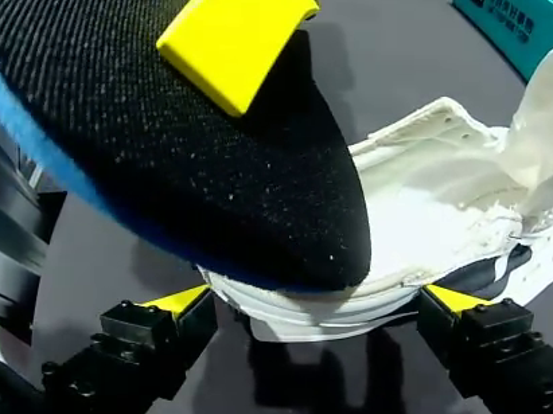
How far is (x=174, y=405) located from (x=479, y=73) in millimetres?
495

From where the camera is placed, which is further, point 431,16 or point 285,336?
point 431,16

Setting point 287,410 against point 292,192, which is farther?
point 287,410

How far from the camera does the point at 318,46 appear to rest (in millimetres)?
350

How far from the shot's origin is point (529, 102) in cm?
8.5

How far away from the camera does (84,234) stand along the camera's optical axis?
244mm

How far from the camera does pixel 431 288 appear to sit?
99 mm

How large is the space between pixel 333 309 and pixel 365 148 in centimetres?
7.5

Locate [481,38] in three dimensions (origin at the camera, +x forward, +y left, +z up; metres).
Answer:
(0.340, -0.350, 0.297)

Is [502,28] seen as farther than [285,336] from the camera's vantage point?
Yes

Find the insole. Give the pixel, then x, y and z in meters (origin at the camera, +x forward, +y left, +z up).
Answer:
[150, 108], at (0.037, 0.019, 0.014)

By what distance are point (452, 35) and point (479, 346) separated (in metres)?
0.490

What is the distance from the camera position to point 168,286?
206 mm

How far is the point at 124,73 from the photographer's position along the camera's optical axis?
0.034 metres

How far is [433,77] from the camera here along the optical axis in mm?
289

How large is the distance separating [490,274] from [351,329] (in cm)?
8.6

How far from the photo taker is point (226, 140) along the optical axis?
0.048 m

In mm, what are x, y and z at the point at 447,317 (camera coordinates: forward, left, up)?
(80, -57, -40)
